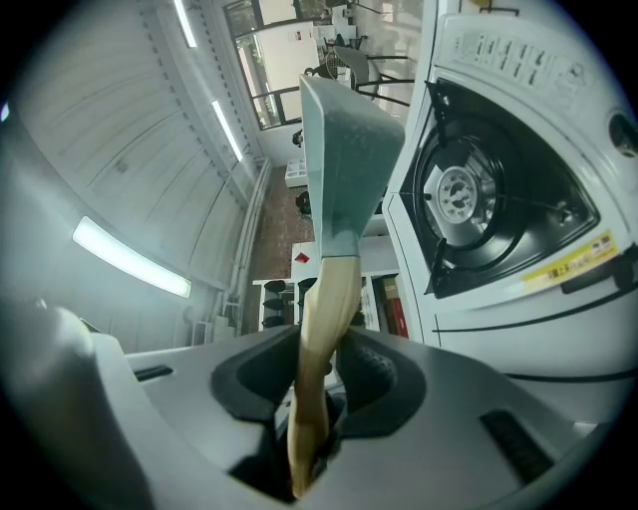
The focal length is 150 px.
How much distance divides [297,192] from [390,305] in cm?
316.1

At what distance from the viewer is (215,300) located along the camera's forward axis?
2.04 meters

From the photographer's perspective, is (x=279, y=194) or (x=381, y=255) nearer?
(x=381, y=255)

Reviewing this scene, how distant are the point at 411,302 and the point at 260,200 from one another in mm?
3730

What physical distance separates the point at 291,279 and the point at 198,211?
1795 millimetres

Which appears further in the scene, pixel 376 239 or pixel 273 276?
pixel 273 276

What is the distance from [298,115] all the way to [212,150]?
258.7cm

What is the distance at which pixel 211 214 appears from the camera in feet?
7.24

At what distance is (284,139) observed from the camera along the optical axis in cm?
347.4

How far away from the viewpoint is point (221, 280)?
7.600 feet

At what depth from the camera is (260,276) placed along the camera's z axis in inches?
102.75

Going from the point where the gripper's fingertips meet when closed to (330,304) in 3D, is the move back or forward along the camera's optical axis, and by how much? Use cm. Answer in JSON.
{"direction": "back", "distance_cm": 2.6}

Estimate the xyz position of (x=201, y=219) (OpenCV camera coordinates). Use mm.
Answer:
(-1821, -523, 1961)

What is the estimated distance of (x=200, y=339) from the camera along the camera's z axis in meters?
1.41

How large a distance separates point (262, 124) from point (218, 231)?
10.727ft

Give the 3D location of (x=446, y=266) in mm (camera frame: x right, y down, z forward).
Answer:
(166, 17, 161)

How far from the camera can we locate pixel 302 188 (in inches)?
141.37

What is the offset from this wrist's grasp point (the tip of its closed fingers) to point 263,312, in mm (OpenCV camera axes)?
(-638, 641, 1523)

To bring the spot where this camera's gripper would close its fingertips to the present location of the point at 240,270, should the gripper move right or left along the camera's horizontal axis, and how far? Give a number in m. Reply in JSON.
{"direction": "left", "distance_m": 1.333}

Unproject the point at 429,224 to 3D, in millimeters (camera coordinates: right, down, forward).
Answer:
(163, -42, 190)

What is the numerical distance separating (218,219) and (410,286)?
116.33 inches

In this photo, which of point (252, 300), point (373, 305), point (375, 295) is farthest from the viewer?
point (252, 300)

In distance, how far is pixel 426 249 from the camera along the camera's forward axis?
198 mm

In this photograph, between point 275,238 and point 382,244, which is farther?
point 275,238

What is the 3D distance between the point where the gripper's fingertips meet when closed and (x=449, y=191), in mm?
217

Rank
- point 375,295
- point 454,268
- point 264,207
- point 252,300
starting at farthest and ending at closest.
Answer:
point 264,207
point 252,300
point 375,295
point 454,268

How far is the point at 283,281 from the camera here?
1764mm
